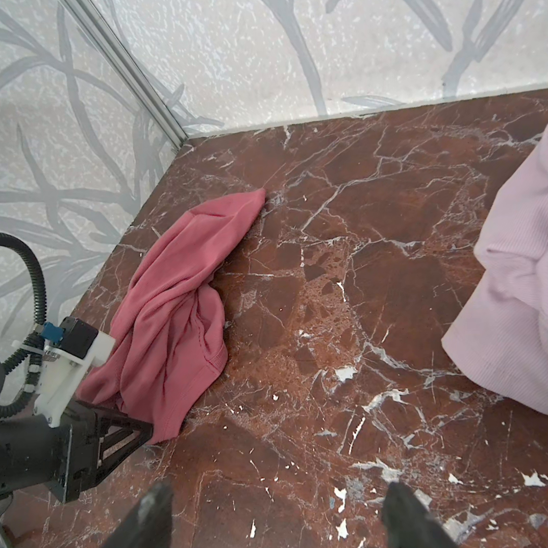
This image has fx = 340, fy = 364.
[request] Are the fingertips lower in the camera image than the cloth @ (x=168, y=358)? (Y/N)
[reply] Y
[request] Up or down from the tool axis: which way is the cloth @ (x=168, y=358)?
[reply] down
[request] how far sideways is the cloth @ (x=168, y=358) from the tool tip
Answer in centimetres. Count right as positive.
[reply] -12.6
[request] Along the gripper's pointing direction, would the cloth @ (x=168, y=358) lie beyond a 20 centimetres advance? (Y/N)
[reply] Y
